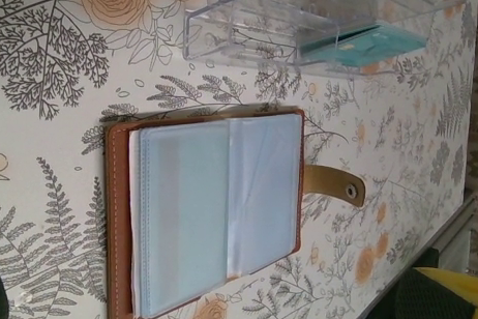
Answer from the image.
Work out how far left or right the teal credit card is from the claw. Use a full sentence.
The lateral move that lines the hand up with the teal credit card is 113 millimeters to the right.
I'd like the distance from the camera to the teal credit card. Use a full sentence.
The distance between the lens and the teal credit card is 265 millimeters.
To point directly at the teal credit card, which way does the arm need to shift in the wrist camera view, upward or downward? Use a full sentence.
To aim directly at the teal credit card, the end effector must shift, in its own camera frame, up.
